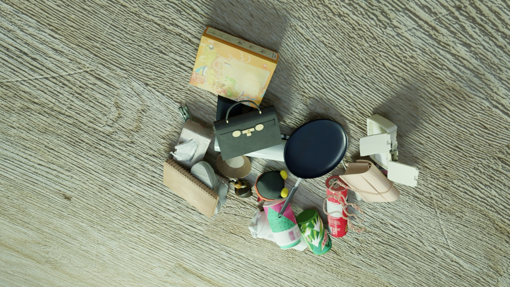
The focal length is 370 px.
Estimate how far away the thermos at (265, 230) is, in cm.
131.2
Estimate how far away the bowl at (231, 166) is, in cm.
117.9
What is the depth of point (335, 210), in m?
1.177
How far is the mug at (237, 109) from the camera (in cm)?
103.7
